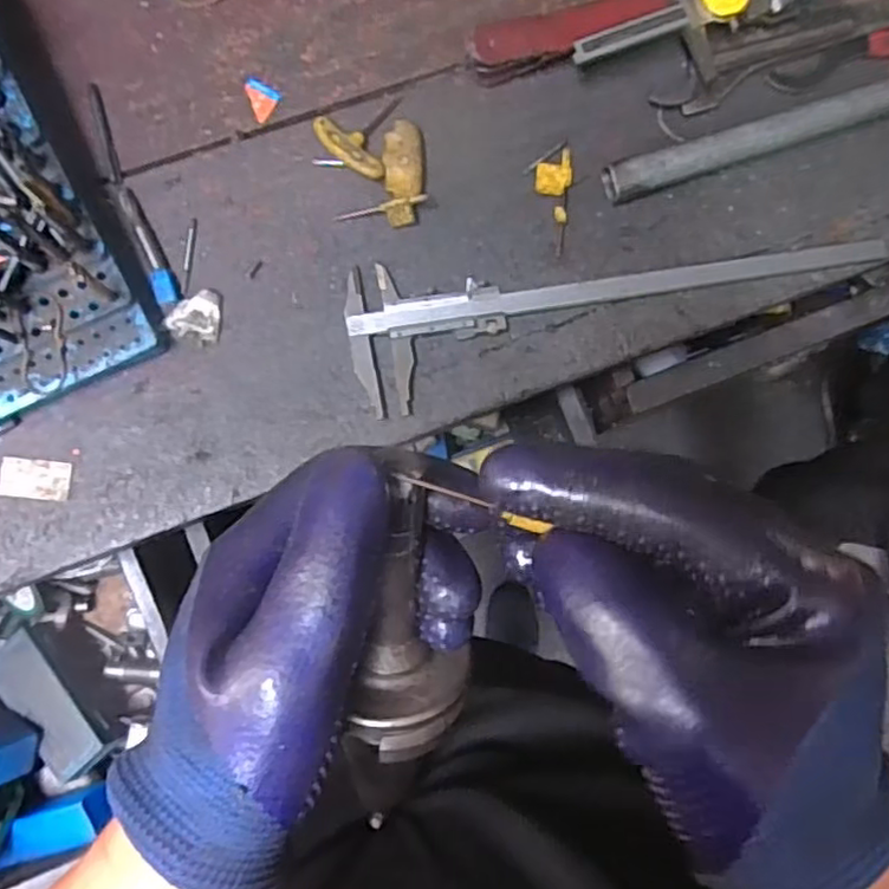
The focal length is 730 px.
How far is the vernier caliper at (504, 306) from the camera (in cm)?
53.0
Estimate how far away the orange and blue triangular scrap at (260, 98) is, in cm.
51.2
